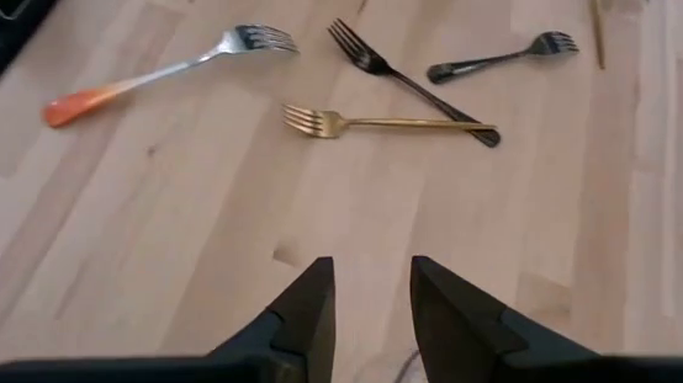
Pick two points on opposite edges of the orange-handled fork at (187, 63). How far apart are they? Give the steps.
True span ≈ 19.4 cm
Opposite edges: (43, 109), (286, 33)
Span in pixels = √((286 − 43)² + (109 − 33)²) = 255 px
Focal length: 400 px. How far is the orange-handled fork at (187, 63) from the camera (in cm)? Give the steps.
Depth = focal length × true span ÷ span in pixels = 400 × 19.4 ÷ 255 = 30.4 cm
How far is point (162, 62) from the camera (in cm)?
32.0
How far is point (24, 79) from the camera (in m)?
0.30
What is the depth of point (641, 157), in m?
0.38
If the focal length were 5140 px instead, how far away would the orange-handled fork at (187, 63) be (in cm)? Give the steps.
Depth = focal length × true span ÷ span in pixels = 5140 × 19.4 ÷ 255 = 391.0 cm
